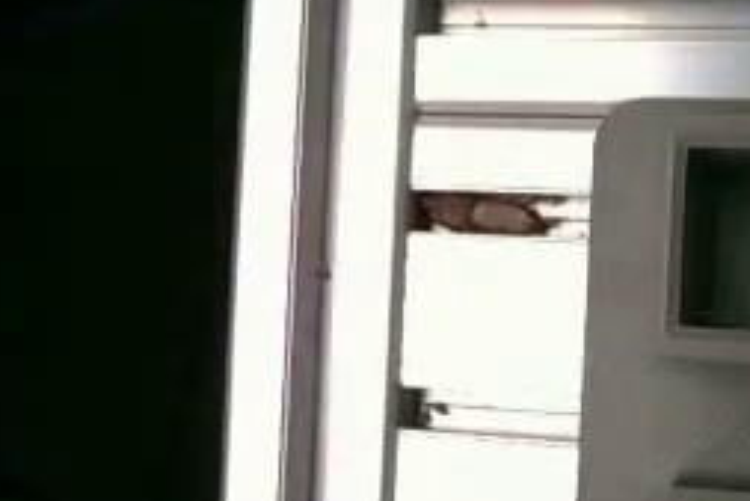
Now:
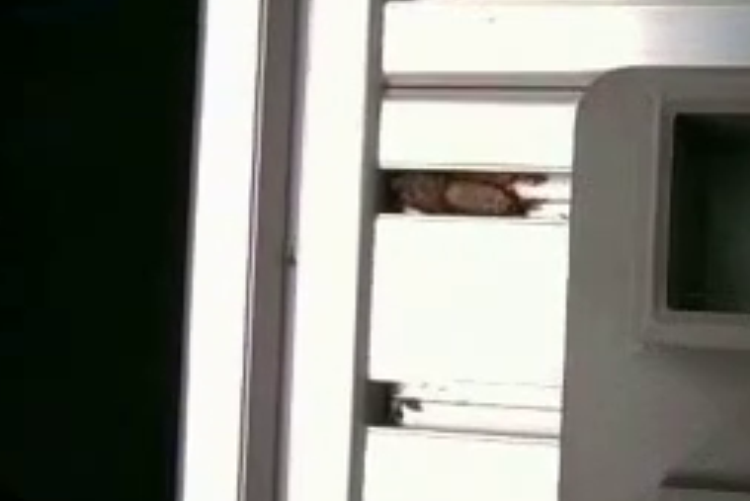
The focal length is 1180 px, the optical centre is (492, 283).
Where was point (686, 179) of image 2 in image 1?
[696, 204]
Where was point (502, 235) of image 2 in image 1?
[525, 253]
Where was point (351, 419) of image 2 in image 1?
[384, 421]
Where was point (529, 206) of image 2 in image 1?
[549, 225]
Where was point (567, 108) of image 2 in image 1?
[586, 134]
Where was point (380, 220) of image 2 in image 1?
[412, 238]
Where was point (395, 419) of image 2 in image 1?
[424, 422]
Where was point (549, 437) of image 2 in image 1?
[568, 440]
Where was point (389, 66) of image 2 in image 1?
[421, 95]
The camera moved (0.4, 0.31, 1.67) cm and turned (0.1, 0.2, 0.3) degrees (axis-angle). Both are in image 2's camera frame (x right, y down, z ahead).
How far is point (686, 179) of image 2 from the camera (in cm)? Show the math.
In image 1: (696, 204)
Lens distortion: small
Without the rotation = (696, 204) rotated by (-0.1, -0.2, -0.3) degrees = (691, 205)
Disparity in y = 205 - 179 = 26 px
Pixels from centre = 205 - 283 = -78 px
Depth = (focal length * move down - pixels from centre * move ahead) / disparity = (1180 * 0.31 - (-78) * 1.67) / 26 = (365.8 - (-130.26)) / 26 = 496.06 / 26 = 19.1 cm
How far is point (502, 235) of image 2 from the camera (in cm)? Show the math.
In image 1: (525, 253)
Lens distortion: small
Without the rotation = (525, 253) rotated by (-0.1, -0.2, -0.3) degrees = (521, 255)
Disparity in y = 255 - 235 = 20 px
Pixels from centre = 255 - 283 = -28 px
Depth = (focal length * move down - pixels from centre * move ahead) / disparity = (1180 * 0.31 - (-28) * 1.67) / 20 = (365.8 - (-46.76)) / 20 = 412.56 / 20 = 20.6 cm
